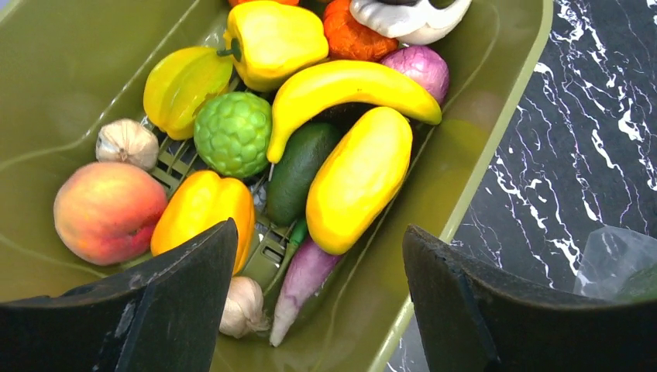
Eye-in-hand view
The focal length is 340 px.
The camera's distance to the orange pepper near x=201, y=210 comes out to 25.4 cm.
For the olive tub near x=465, y=201 versus the banana near x=349, y=86, closer to the camera is the olive tub.
Relative to the camera, the yellow mango near x=360, y=178 sits at a depth of 24.4 cm.
From the camera's viewpoint, the farther of the surface at x=247, y=350 and the surface at x=518, y=177 is the surface at x=518, y=177.
Of the surface at x=91, y=247 and the surface at x=105, y=318, the one sitting further away is the surface at x=91, y=247.
The surface at x=408, y=218 appears at a camera distance of 25.0 cm.
The surface at x=304, y=199 has a depth from the camera of 28.1 cm.
The surface at x=576, y=20 lies at roughly 44.1 cm from the camera.
